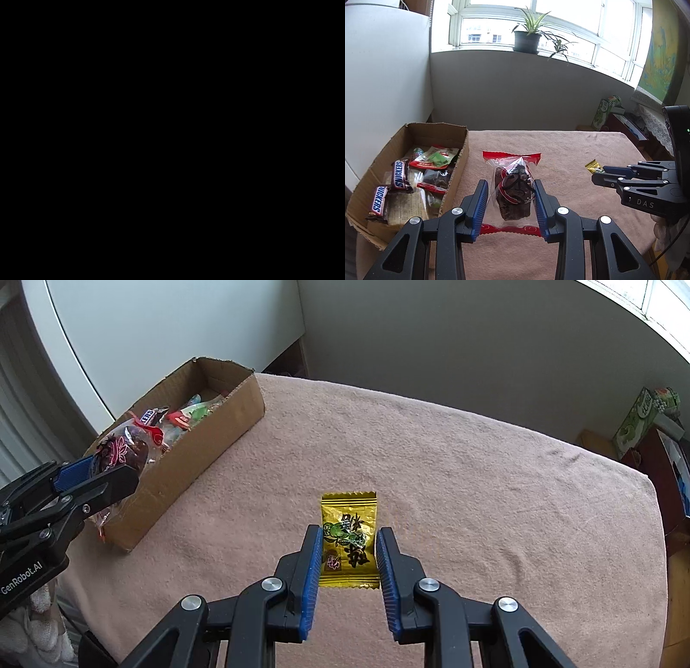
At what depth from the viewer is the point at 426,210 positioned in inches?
6.23

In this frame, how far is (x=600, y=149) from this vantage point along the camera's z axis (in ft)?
1.31

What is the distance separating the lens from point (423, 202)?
0.16 metres

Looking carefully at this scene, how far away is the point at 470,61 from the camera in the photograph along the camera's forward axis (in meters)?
0.62

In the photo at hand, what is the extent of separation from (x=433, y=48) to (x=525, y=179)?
78.1 cm

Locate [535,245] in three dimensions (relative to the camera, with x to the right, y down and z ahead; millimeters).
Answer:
(28, 156, 175)

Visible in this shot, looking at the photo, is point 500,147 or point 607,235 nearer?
point 607,235

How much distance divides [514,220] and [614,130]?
1.00 m

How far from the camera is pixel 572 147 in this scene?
0.39m

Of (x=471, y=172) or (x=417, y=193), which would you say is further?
(x=471, y=172)

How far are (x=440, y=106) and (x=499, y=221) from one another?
788 mm

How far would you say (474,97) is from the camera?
29.22 inches

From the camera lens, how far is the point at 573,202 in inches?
9.66

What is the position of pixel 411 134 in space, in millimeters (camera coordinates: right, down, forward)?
(-252, -17, 279)

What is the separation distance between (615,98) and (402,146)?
117.5 cm

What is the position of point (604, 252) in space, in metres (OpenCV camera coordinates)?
(0.042, 0.051, 0.043)

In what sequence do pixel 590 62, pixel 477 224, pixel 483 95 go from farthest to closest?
pixel 590 62, pixel 483 95, pixel 477 224

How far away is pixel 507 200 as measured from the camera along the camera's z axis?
0.327 ft

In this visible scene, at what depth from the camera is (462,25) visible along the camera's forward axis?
100.6 cm

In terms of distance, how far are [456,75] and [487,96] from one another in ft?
0.67

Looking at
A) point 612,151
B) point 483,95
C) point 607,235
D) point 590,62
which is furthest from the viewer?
point 590,62

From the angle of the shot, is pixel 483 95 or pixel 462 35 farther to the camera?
pixel 462 35

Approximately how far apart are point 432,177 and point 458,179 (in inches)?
1.98
